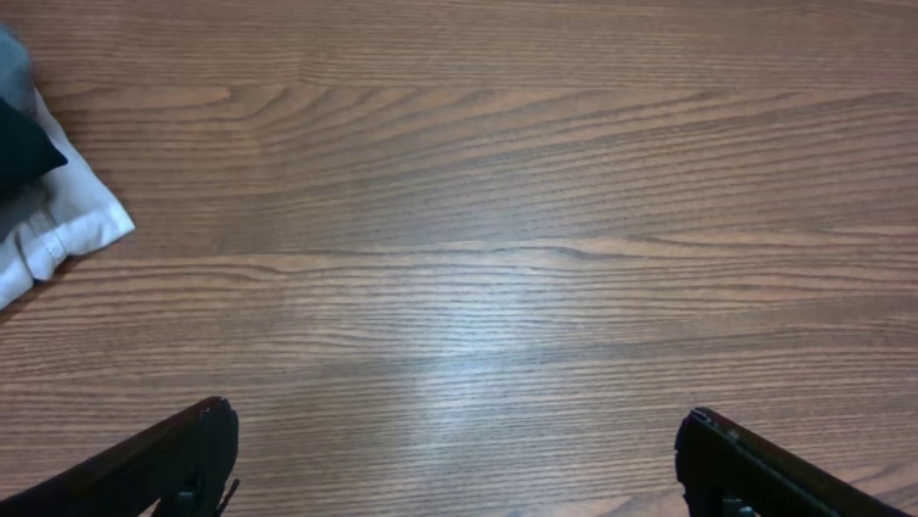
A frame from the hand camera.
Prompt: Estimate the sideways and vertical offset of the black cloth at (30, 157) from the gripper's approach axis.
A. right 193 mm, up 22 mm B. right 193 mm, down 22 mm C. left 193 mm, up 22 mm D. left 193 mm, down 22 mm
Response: C

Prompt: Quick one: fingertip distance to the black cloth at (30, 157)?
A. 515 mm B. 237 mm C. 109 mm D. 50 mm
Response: B

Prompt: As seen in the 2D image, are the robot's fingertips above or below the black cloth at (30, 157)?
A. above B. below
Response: B

